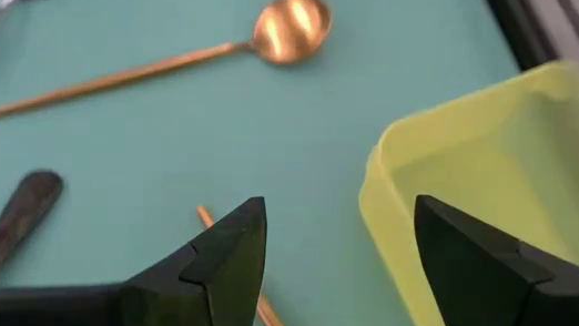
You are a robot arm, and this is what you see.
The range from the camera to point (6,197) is 192 mm.
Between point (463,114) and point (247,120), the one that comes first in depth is point (463,114).
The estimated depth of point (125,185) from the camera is 201 mm.
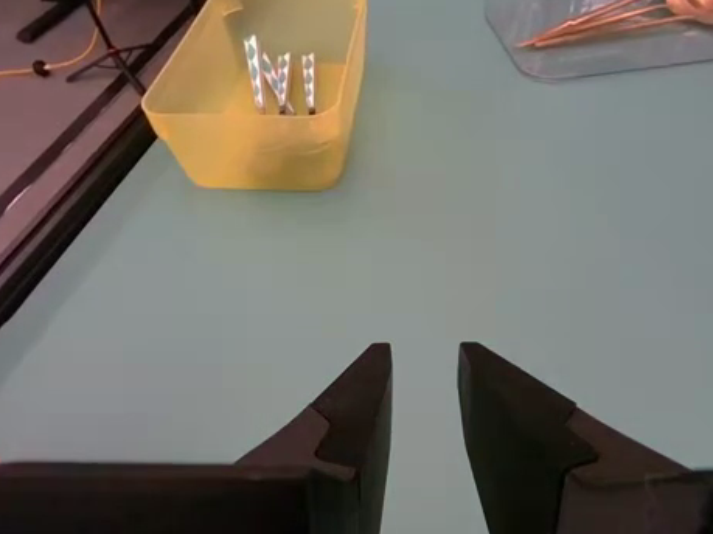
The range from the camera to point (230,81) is 433 mm.
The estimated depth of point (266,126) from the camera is 310 mm.
